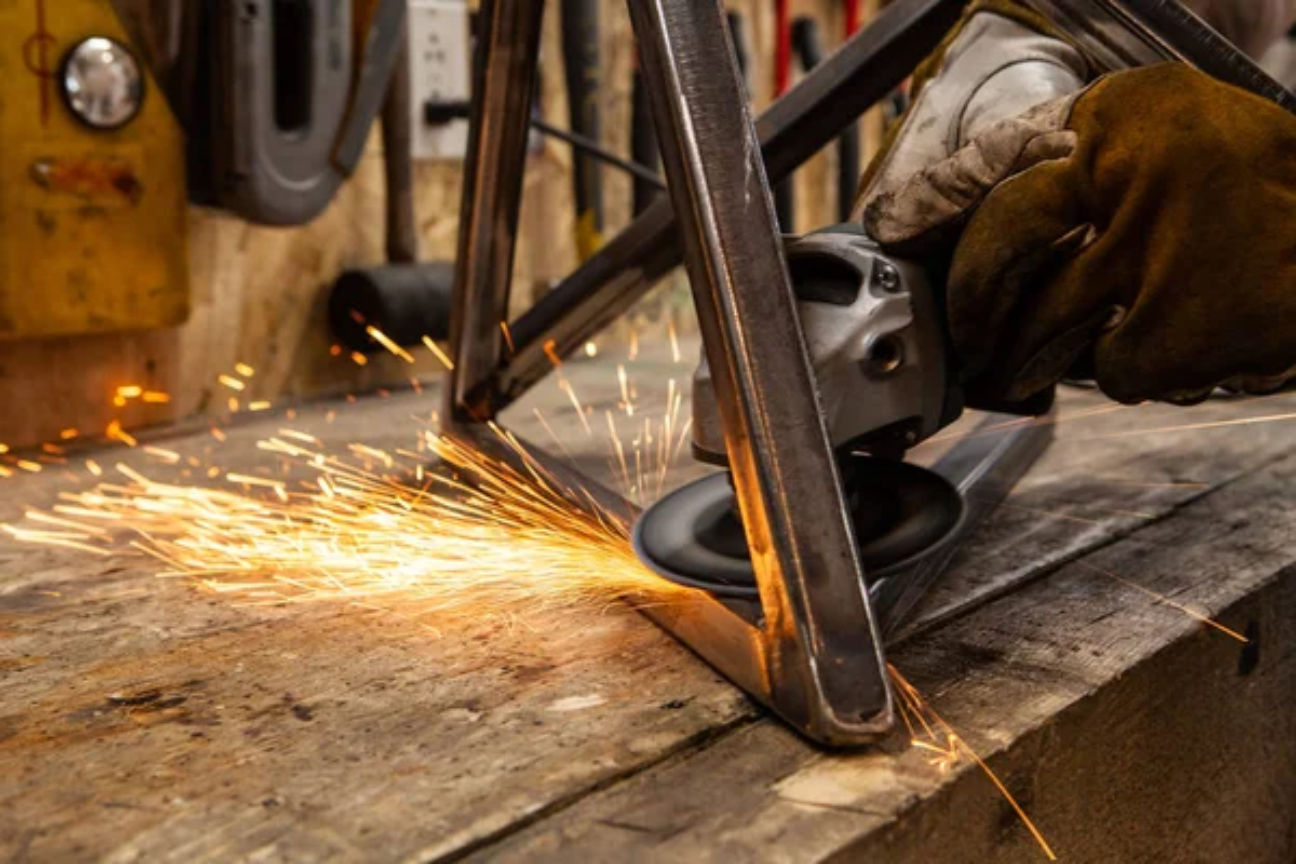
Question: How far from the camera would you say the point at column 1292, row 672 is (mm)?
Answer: I'd say 826 millimetres.

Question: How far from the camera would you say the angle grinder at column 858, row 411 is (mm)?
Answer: I'd say 747 millimetres.

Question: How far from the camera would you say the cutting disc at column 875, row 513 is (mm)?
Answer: I'd say 798 millimetres.

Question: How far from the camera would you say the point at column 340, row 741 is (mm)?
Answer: I'd say 680 millimetres.

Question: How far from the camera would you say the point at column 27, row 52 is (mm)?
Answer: I'd say 1003 millimetres.

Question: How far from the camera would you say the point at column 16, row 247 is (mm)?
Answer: I'd say 1019 millimetres.

